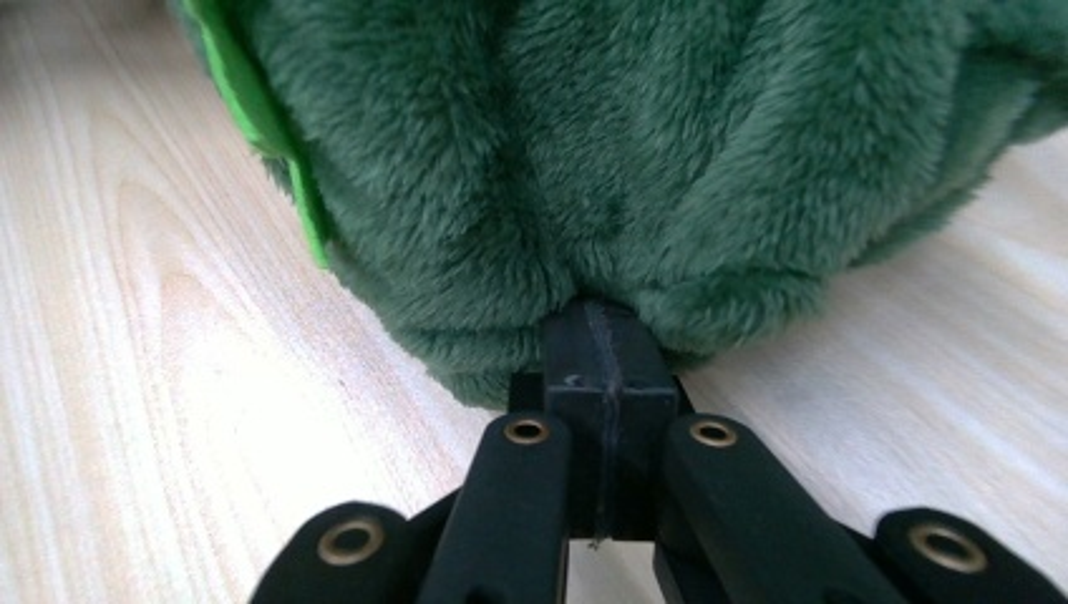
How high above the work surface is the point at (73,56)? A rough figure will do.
~0.00 metres
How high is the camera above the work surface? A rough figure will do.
~0.12 metres
